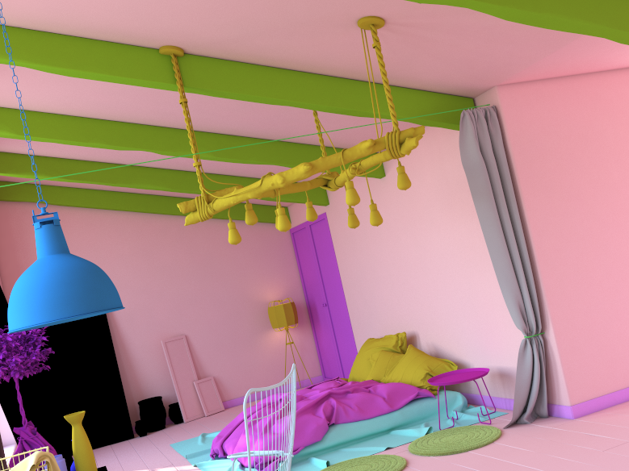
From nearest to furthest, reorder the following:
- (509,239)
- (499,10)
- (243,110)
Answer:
(499,10)
(509,239)
(243,110)

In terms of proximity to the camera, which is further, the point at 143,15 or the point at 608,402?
the point at 608,402

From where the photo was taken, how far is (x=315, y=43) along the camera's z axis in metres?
5.49

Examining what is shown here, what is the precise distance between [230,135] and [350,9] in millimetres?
3170

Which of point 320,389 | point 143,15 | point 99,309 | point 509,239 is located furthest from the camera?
point 320,389

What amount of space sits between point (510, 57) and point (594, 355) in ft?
8.70

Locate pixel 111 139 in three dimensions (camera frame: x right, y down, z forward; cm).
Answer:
(-209, -99, 740)

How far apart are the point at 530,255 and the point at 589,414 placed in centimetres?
145

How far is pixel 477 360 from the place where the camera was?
7301 millimetres

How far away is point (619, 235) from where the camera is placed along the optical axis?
6507mm

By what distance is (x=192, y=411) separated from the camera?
10645 mm

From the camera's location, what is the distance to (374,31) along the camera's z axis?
5099mm

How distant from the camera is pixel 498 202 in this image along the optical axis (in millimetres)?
6214

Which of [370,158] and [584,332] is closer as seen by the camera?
[370,158]

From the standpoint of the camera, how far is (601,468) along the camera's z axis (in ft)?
15.4

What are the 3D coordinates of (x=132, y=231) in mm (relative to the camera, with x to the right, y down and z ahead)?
(-2806, -67, 10967)

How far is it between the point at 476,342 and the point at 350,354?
3.48 m

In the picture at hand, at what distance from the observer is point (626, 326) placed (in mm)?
6398

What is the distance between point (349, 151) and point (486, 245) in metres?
2.37

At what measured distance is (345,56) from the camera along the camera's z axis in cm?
572

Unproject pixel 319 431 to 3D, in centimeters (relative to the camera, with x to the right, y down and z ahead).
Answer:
(5, 188, 675)

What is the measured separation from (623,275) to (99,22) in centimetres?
487

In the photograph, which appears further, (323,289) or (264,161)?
(323,289)
